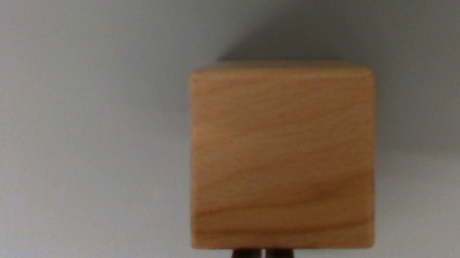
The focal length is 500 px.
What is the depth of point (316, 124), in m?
0.112
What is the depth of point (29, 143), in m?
0.162
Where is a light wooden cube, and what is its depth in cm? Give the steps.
Position in the image: (282, 131)
Endpoints: (191, 155), (374, 154)
Size in pixels = sqrt((374 - 191)^2 + (155 - 154)^2) = 183 px
Physical size: about 4.1 cm
Distance from the camera = focal length * physical size / size in pixels = 500 * 4.1 / 183 = 11.2 cm
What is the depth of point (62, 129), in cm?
16.2
